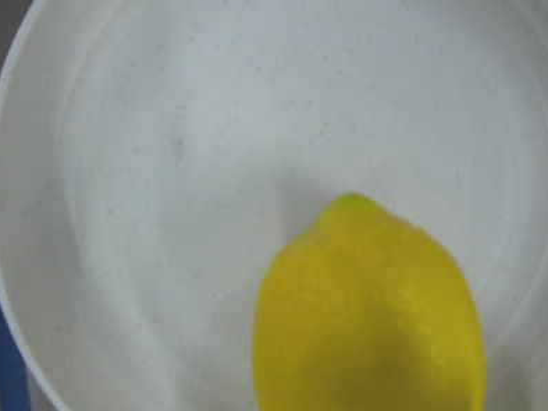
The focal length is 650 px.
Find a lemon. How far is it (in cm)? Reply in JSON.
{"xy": [370, 361], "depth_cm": 15.5}
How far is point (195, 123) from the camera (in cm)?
19.7
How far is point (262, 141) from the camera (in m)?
0.200
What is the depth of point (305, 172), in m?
0.202
